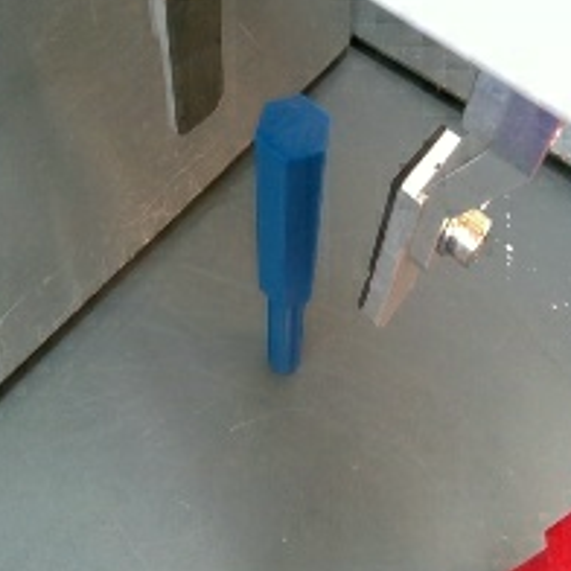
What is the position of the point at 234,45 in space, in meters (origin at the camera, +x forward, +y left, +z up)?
(0.257, 0.029, 0.103)

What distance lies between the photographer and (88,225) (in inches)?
8.29

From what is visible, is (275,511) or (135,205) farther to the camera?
(135,205)

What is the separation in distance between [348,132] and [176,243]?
0.118 meters

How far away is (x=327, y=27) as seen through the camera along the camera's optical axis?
299mm

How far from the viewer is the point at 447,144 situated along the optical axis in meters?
0.109

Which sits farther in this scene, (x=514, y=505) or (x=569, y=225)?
(x=569, y=225)

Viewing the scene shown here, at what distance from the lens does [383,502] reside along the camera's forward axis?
7.22 inches

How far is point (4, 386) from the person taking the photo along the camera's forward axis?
0.650ft

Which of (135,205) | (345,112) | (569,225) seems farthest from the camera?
(345,112)

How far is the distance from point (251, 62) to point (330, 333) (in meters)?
0.131

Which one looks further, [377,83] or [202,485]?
[377,83]

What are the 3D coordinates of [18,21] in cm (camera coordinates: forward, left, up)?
(19.1, 11.7, 8.7)

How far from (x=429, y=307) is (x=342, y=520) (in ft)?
0.295

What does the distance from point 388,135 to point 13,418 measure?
232 millimetres

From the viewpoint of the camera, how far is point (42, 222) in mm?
198

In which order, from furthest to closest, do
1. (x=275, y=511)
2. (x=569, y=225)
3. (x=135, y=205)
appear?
1. (x=569, y=225)
2. (x=135, y=205)
3. (x=275, y=511)

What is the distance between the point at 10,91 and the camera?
18.9 centimetres

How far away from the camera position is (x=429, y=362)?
21.3 centimetres

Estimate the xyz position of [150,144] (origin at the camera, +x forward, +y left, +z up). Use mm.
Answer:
(228, 69, 54)

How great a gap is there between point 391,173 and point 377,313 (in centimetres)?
14.8

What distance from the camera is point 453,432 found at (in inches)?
7.78

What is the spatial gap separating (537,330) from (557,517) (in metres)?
0.065
